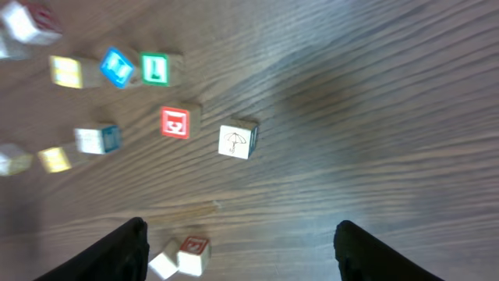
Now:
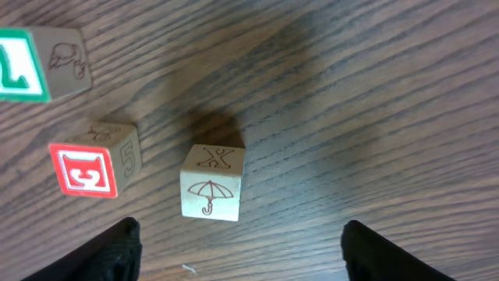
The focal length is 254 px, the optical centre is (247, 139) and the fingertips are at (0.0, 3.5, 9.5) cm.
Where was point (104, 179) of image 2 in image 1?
[183, 128]
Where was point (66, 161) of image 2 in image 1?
[167, 116]
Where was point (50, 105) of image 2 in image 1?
[161, 92]
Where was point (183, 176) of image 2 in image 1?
[222, 128]
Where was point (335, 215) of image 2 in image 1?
[310, 173]
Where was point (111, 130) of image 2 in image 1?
[189, 105]
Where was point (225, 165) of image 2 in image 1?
[244, 126]
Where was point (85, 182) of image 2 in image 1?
[173, 128]
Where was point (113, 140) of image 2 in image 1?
[190, 109]
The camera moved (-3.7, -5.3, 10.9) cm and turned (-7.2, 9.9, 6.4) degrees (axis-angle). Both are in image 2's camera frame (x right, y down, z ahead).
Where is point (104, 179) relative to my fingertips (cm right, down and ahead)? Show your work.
In image 1: (183, 128)
Lens distortion: small
Corrected for the turn = (183, 128) rotated by (7.2, -9.9, -6.4) degrees = (130, 104)
Shift in y = 104 - 179 = -75 px
Pixels from centre = 104 - 139 = -35 px
Depth = (focal length * move down - pixels from centre * move ahead) / shift = (254 * (-5.3) - (-35) * 10.9) / (-75) = (-1346.2 - (-381.5)) / (-75) = -964.7 / (-75) = 12.9 cm
Right of the camera = (x - centre x) * depth / focal length = (104 - 247) * 12.9 / 254 = -7.3 cm
Down from the camera = (y - centre y) * depth / focal length = (179 - 139) * 12.9 / 254 = 2.0 cm
Offset = (right, down, depth) - fingertips = (-7.3, 2.0, 12.9) - (0.0, 3.5, 9.5) = (-7.3, -1.5, 3.4) cm
Would closing now pinch that exact spot? no
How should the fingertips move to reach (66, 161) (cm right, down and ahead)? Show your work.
In image 1: (167, 116)
Lens distortion: small
Corrected for the turn = (167, 116) rotated by (7.2, -9.9, -6.4) degrees = (109, 93)
Shift in y = 93 - 161 = -68 px
Pixels from centre = 93 - 139 = -46 px
Depth = (focal length * move down - pixels from centre * move ahead) / shift = (254 * (-5.3) - (-46) * 10.9) / (-68) = (-1346.2 - (-501.4)) / (-68) = -844.8 / (-68) = 12.4 cm
Right of the camera = (x - centre x) * depth / focal length = (66 - 247) * 12.4 / 254 = -8.8 cm
Down from the camera = (y - centre y) * depth / focal length = (161 - 139) * 12.4 / 254 = 1.1 cm
Offset = (right, down, depth) - fingertips = (-8.8, 1.1, 12.4) - (0.0, 3.5, 9.5) = (-8.8, -2.4, 2.9) cm
Would closing now pinch that exact spot? no
